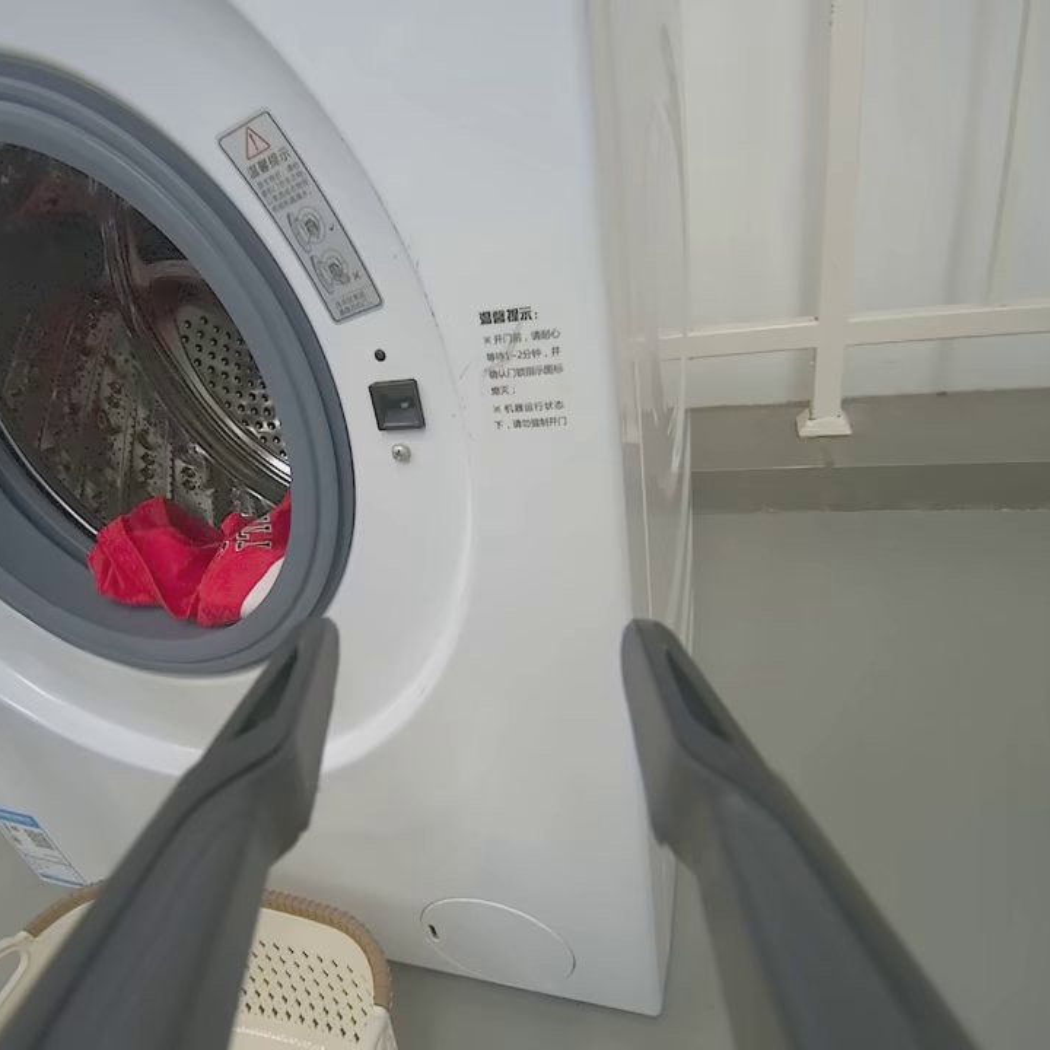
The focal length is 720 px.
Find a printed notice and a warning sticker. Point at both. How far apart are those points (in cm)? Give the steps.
Printed notice: at (525, 359), depth: about 25.2 cm
Warning sticker: at (260, 150), depth: about 25.9 cm
Offset in the image plane: about 12.4 cm
Depth offset = 25.9 - 25.2 = 0.7 cm
Total distance = sqrt(offset in the image plane^2 + depth offset^2) = sqrt(12.4^2 + 0.7^2) = 12.4 cm
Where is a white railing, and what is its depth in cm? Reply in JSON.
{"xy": [843, 330], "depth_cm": 88.7}
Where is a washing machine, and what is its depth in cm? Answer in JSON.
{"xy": [0, 267], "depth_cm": 48.6}
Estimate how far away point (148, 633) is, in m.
0.443
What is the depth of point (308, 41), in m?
0.221
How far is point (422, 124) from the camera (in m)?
0.224
